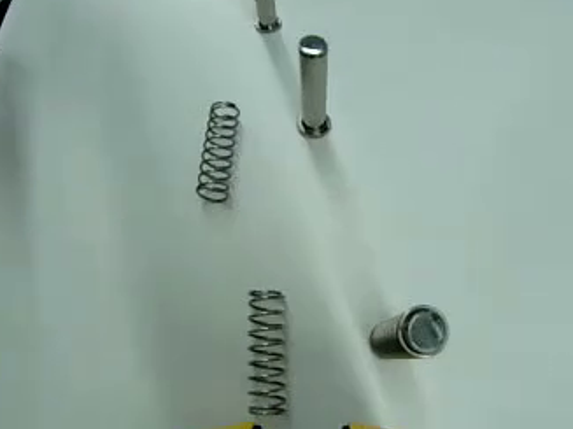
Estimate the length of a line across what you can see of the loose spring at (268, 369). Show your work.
True span ≈ 5.5 cm
Opposite edges: (268, 289), (268, 417)
Span in pixels = 417 − 289 = 128 px
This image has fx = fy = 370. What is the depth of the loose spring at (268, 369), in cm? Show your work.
Distance from the camera = focal length × true span / span in pixels = 370 × 5.5 / 128 = 15.9 cm
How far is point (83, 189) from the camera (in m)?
0.176
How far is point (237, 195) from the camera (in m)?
0.172
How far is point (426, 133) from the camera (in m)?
0.179
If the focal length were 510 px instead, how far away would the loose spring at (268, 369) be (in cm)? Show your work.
Distance from the camera = focal length × true span / span in pixels = 510 × 5.5 / 128 = 21.9 cm
